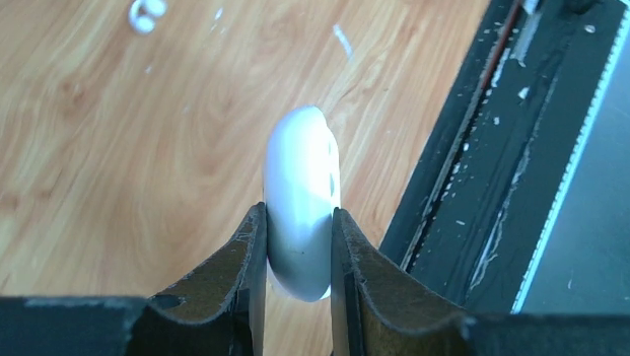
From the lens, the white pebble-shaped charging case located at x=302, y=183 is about 137 mm away.
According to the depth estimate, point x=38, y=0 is 302 mm from the camera.
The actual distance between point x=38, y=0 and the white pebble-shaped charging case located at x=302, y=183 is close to 284 mm.
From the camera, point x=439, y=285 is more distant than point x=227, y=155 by 64 mm.
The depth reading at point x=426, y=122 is 402 mm.
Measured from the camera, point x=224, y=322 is 64 mm away.
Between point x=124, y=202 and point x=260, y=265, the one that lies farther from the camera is point x=124, y=202.
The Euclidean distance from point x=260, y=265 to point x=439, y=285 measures 333 mm.
